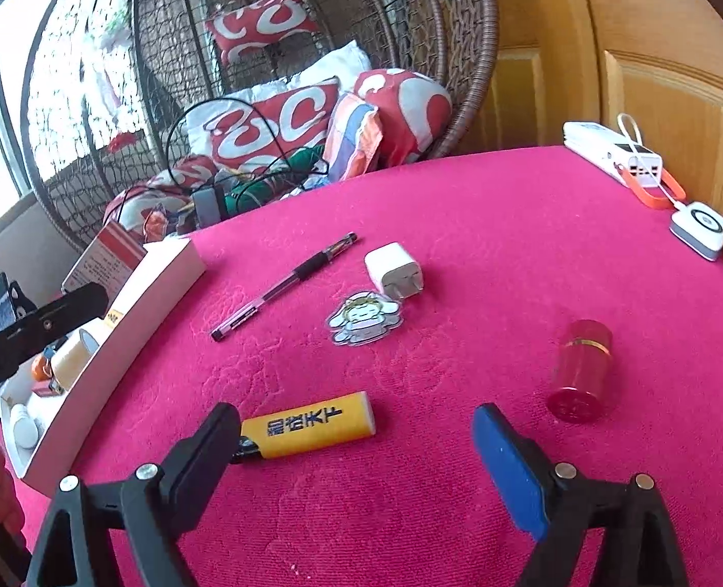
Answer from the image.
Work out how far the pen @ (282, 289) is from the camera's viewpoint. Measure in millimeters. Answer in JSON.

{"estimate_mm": 240}

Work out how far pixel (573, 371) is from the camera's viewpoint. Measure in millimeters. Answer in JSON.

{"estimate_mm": 107}

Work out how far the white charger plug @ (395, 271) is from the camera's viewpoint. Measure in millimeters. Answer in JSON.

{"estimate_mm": 188}

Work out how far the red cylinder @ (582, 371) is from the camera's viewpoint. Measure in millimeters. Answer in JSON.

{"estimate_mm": 105}

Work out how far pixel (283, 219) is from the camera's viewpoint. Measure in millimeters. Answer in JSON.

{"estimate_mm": 351}

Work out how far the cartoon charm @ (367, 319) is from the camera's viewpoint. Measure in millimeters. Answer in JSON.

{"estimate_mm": 177}

